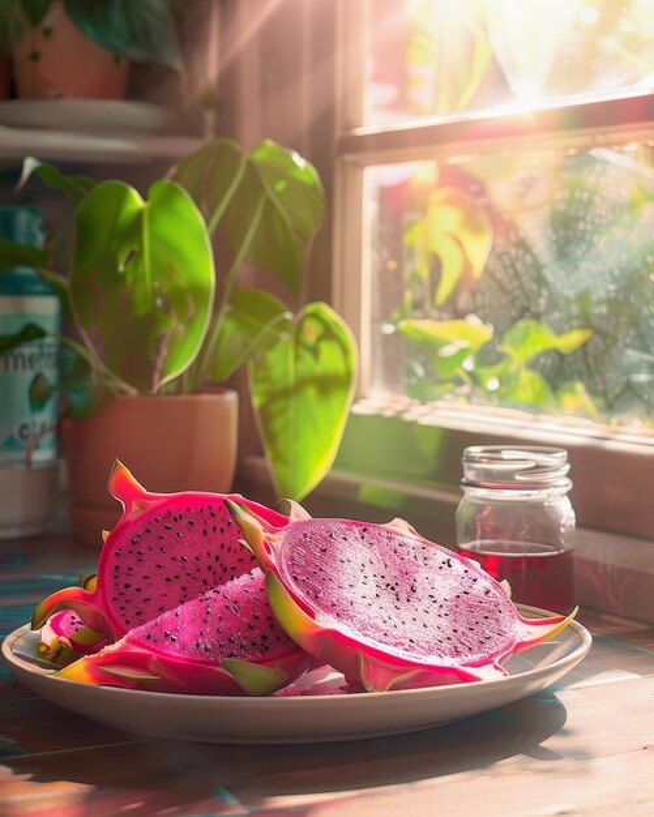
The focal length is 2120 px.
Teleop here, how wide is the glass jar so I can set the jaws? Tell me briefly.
Roughly 2.3 inches.
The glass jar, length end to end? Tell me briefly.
Somewhere around 3.3 inches.
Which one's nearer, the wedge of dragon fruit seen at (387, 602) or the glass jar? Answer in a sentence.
I'd say the wedge of dragon fruit.
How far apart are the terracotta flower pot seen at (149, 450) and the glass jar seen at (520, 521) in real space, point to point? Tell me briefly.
Roughly 10.4 inches.
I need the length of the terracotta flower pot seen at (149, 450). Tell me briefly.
4.0 inches, roughly.
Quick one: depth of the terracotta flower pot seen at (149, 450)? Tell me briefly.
47.1 inches.
